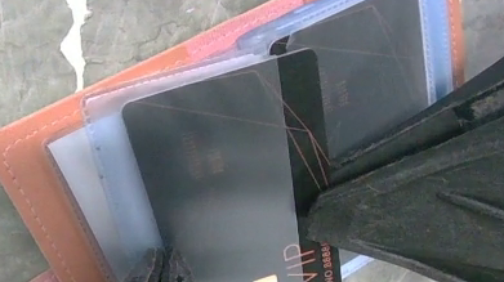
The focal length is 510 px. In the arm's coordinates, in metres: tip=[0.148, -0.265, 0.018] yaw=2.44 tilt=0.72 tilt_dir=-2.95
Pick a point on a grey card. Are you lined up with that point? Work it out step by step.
Grey card: at (218, 180)
Going straight down, the gripper lands at: (169, 251)
Error right in the picture ≈ 0.009 m
Error up in the picture ≈ 0.026 m
Picture right, in the arm's axes = (cos(yaw), sin(yaw)) = (cos(2.44), sin(2.44)) = (-0.764, 0.645)
Picture up, in the arm's axes = (-sin(yaw), cos(yaw)) = (-0.645, -0.764)
Move = error right × picture right + error up × picture up = 0.009 × (-0.764, 0.645) + 0.026 × (-0.645, -0.764) = (-0.024, -0.014) m
New position = tip + move = (0.148, -0.265) + (-0.024, -0.014) = (0.124, -0.279) m
Length of the move = √((-0.024)² + (-0.014)²) = 0.028 m
Lined up (within 0.02 m)? 0.028 ≥ 0.02, so no
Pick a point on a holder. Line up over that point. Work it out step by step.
Holder: at (32, 166)
Going straight down, the gripper lands at: (169, 251)
Error right in the picture ≈ -0.040 m
Error up in the picture ≈ 0.034 m
Picture right, in the arm's axes = (cos(yaw), sin(yaw)) = (cos(2.44), sin(2.44)) = (-0.764, 0.645)
Picture up, in the arm's axes = (-sin(yaw), cos(yaw)) = (-0.645, -0.764)
Move = error right × picture right + error up × picture up = -0.040 × (-0.764, 0.645) + 0.034 × (-0.645, -0.764) = (0.009, -0.052) m
New position = tip + move = (0.148, -0.265) + (0.009, -0.052) = (0.157, -0.317) m
Length of the move = √(0.009² + (-0.052)²) = 0.053 m
Lined up to begin with (within 0.02 m)? 0.053 ≥ 0.02, so no
